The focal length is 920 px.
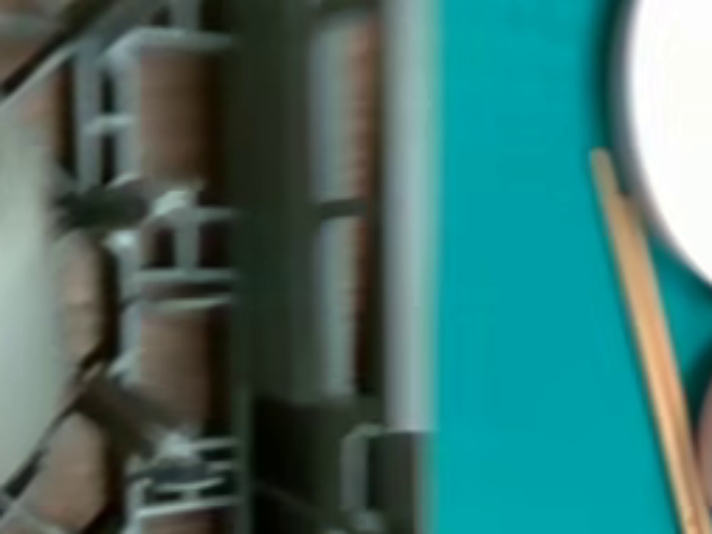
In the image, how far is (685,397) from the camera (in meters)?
0.406

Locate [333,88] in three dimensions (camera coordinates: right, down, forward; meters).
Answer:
(-0.006, -0.046, 0.239)

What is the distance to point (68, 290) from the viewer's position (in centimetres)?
27.1

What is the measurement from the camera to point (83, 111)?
0.858 ft

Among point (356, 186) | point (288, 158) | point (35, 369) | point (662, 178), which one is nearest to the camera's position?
point (35, 369)

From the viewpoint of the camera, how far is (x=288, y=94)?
254 mm

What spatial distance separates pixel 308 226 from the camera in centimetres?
24.7

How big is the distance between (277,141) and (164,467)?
104 mm

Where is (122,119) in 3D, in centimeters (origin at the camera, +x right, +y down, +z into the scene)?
(-6.9, -4.3, 26.7)

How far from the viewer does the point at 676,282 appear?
0.400 metres

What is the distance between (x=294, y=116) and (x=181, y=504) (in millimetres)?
122

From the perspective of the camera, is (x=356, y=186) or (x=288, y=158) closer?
(x=356, y=186)

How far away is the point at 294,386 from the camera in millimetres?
257

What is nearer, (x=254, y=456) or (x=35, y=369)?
(x=35, y=369)

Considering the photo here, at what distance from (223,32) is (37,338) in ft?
0.488

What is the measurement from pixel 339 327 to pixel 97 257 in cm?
8.2

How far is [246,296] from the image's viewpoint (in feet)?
0.919

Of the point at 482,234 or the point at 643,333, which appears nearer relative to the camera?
the point at 482,234

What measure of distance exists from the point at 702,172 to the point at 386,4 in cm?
23.3

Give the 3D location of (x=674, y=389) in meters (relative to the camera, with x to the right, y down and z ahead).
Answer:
(0.135, 0.053, 0.395)

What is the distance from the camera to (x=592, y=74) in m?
0.373

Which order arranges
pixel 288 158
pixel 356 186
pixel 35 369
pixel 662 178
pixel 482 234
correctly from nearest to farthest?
pixel 35 369 < pixel 356 186 < pixel 288 158 < pixel 482 234 < pixel 662 178

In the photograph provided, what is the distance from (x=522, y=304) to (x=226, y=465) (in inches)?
5.43
